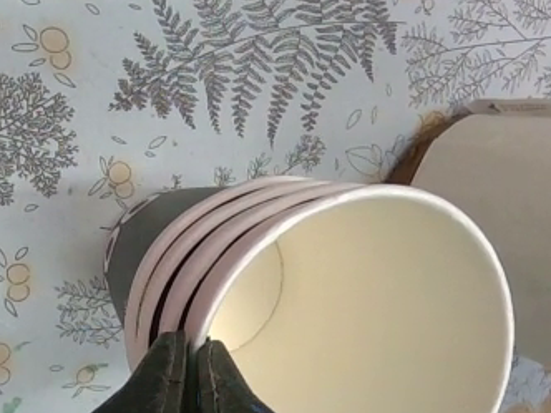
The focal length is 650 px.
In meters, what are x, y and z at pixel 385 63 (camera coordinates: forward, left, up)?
(0.351, -0.055, 0.072)

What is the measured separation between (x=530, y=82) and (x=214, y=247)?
32.3 centimetres

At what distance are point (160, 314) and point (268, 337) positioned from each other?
0.08 m

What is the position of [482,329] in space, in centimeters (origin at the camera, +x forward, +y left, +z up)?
(17.7, -5.4, -3.3)

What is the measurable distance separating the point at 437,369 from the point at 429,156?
179mm

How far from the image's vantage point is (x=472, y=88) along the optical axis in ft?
1.27

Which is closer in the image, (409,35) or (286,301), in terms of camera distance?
(286,301)

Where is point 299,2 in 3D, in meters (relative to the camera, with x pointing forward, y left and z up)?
(0.317, -0.010, 0.094)

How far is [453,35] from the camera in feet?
1.23

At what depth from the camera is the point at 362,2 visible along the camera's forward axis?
1.104ft

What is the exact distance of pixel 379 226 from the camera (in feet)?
0.60

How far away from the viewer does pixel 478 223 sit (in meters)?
0.31

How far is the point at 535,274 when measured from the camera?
285mm

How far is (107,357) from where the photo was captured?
0.952ft

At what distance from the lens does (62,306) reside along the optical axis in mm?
274

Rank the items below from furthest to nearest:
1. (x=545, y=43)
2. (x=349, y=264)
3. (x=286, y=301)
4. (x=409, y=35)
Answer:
(x=545, y=43)
(x=409, y=35)
(x=286, y=301)
(x=349, y=264)

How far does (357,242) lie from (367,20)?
0.586 feet

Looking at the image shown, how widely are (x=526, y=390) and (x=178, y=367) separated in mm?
421

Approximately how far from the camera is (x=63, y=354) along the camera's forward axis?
0.28m

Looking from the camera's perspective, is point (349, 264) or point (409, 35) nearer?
point (349, 264)

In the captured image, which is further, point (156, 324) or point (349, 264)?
point (349, 264)

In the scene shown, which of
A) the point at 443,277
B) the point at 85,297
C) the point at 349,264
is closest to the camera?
the point at 443,277

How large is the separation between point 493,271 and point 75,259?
0.18 m
